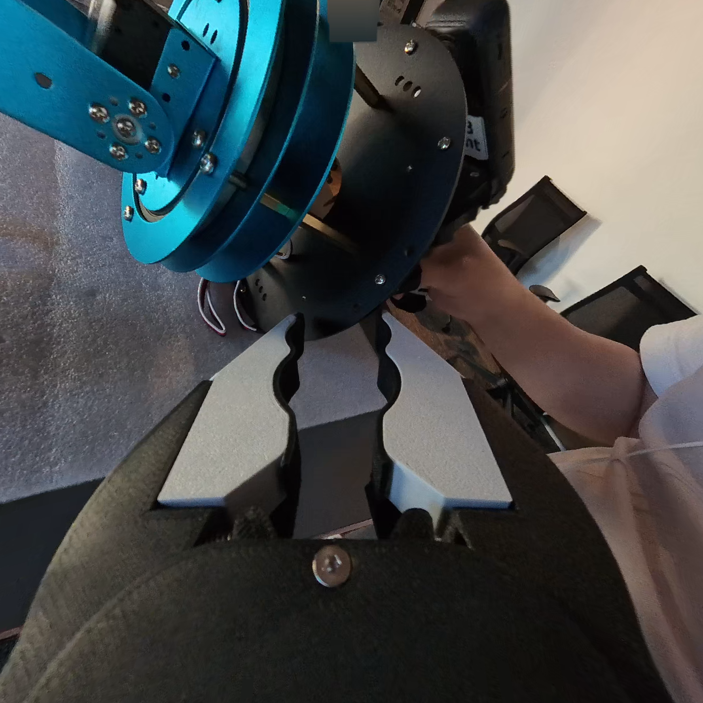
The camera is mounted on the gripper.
From where the picture was taken, the point at [640, 35] is about 1705 millimetres away.
The depth of the white foam sheet @ [65, 333] is 139 millimetres.
Given the blue arm bracket @ [44, 66] and the black round base plate @ [393, 169], the farther one from the lens is the black round base plate.
The estimated distance from the point at [702, 450] to the white foam sheet @ [65, 333] is 339 millimetres.
In camera coordinates, the point at [19, 175] has a depth of 178 millimetres.
Between the point at [702, 450] and the point at [364, 150], the one lying at greater depth is the point at [702, 450].
